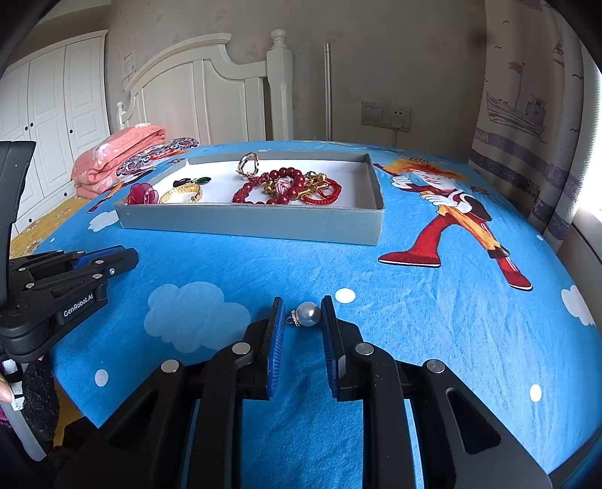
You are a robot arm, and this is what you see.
Find the depth of point 437,180. Answer in meters. Answer in JSON.
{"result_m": 0.316}
Find the distance between point 253,368 and point 335,218. Answer in meters. Answer in JSON.
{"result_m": 0.125}
I'm checking: point 226,369 further than 0.1 m from the camera? Answer in JSON.
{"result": false}
What's the z-distance of point 253,368 from the camera? Answer in meters. Answer in JSON.
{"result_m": 0.070}
Which of point 452,367 or point 335,218 is the shorter distance from the camera? Answer in JSON.
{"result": "point 452,367"}
